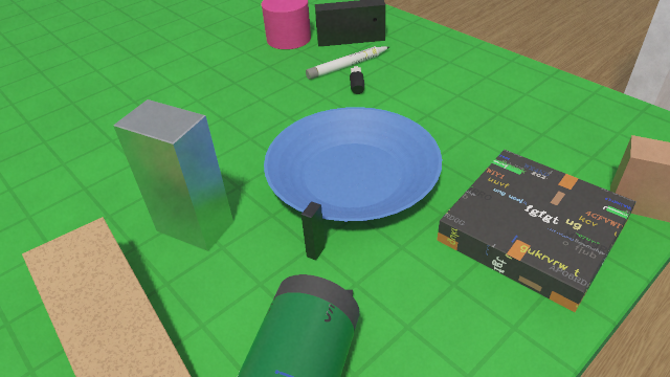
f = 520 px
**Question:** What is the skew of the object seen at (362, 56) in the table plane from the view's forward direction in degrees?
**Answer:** 62 deg

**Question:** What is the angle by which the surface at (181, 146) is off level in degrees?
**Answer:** 90 deg

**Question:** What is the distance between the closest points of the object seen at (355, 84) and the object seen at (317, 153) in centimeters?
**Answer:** 6.0 centimeters

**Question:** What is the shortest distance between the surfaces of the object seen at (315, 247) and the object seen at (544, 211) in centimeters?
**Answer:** 9.3 centimeters

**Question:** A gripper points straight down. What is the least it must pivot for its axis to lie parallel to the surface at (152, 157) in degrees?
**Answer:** 0 deg

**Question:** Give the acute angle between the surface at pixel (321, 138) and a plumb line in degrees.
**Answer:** 61 deg

